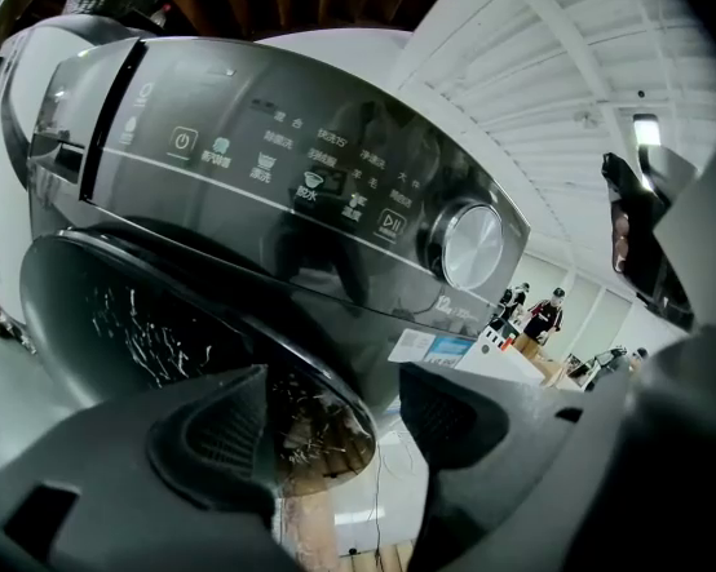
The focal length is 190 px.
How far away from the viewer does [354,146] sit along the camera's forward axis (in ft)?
0.319

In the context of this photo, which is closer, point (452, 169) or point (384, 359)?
point (452, 169)

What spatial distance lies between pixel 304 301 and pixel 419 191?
106 mm

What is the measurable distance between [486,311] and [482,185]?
0.128 m

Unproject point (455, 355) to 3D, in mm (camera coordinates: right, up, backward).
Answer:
(108, -77, -202)

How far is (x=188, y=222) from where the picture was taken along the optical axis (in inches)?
3.48

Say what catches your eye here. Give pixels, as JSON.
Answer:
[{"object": "round dark glass door", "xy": [116, 322]}]

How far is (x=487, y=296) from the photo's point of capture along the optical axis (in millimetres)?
182

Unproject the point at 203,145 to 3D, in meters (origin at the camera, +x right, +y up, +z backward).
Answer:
(-0.086, 0.080, -0.074)

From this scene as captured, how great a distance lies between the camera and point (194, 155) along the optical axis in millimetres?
74

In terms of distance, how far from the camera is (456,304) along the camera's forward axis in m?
0.168

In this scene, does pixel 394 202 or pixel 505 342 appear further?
pixel 505 342

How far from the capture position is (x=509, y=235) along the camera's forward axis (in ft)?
0.531

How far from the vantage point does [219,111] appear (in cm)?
6.8

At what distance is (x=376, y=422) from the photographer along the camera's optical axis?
0.692 ft

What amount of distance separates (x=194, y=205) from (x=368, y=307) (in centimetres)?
13.3

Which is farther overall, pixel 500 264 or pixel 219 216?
pixel 500 264

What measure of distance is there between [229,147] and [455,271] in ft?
0.532
